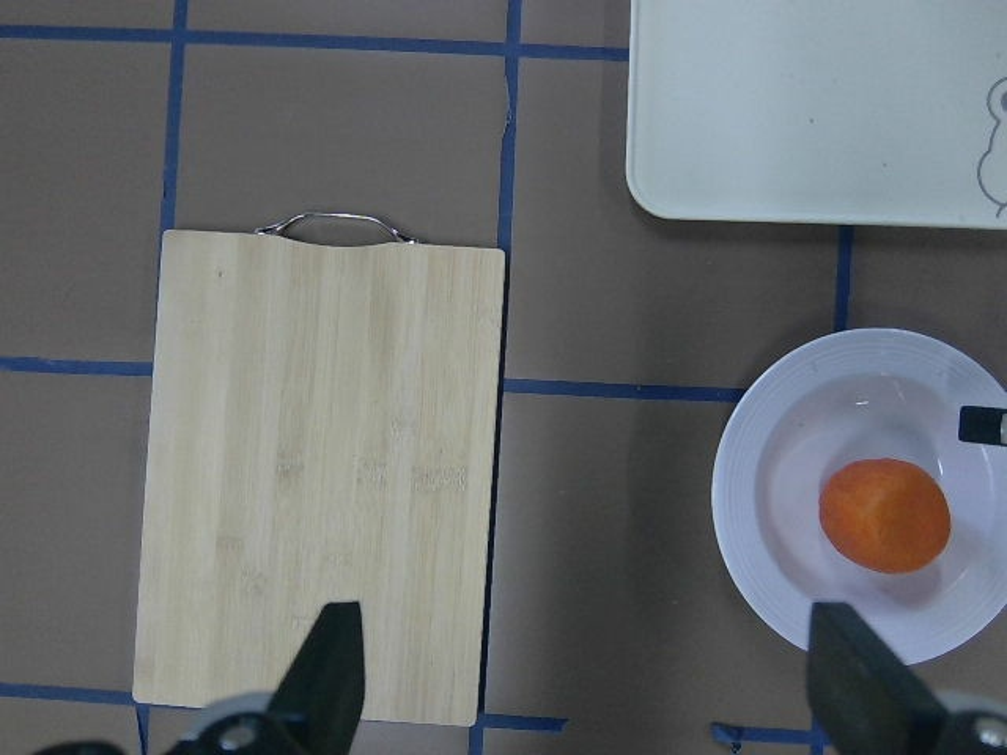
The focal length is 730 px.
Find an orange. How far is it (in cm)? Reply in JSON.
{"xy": [883, 510], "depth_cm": 44.5}
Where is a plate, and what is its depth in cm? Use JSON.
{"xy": [872, 392], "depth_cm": 49.5}
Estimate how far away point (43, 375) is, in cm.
52.6
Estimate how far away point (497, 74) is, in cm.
52.1
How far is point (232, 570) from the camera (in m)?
0.516
